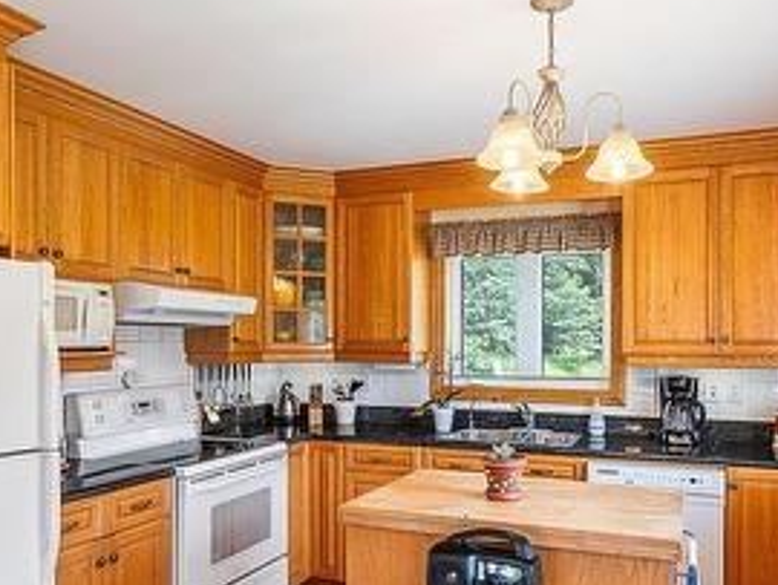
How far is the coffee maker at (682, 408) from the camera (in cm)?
357.4
